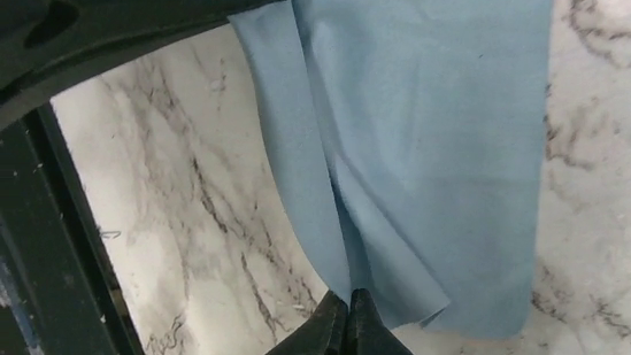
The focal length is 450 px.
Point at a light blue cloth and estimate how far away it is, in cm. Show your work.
Position in the image: (399, 69)
Opposite edges: (267, 148), (543, 148)
Span in the image = 543 − 267 = 276 px
True span ≈ 8.6 cm
Distance = focal length × true span ÷ span in the image = 450 × 8.6 ÷ 276 = 14.0 cm
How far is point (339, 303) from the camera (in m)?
0.124
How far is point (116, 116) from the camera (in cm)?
17.8
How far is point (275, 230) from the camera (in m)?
0.167
